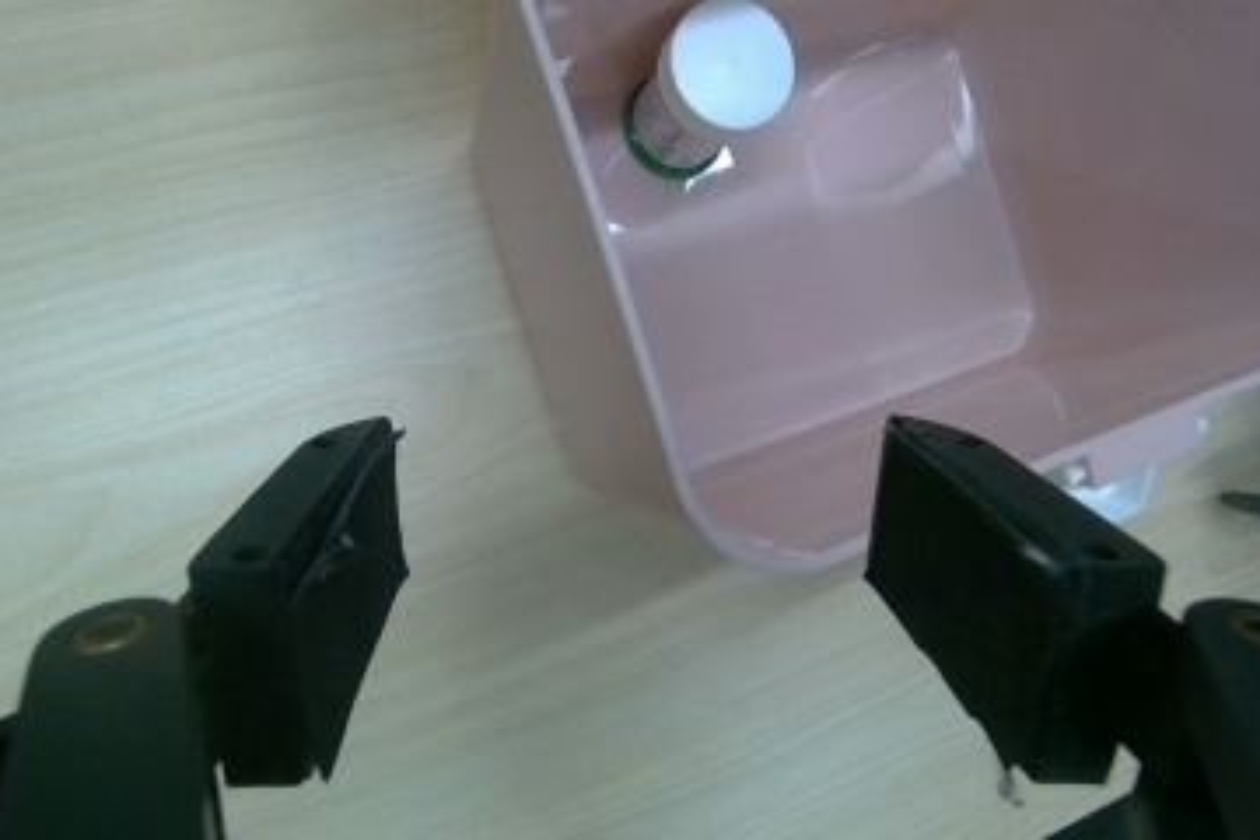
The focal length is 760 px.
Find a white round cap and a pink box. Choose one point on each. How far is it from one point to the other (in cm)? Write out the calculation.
White round cap: pixel (726, 71), depth: about 22.7 cm
Pink box: pixel (988, 253), depth: about 30.8 cm
Difference in the image plane: about 13.0 cm
Depth difference = 30.8 - 22.7 = 8.1 cm
Total distance = sqrt(difference in the image plane^2 + depth difference^2) = sqrt(13.0^2 + 8.1^2) = 15.3 cm
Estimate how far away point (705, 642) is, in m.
0.284
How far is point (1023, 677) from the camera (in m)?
0.073
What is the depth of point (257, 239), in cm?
25.1
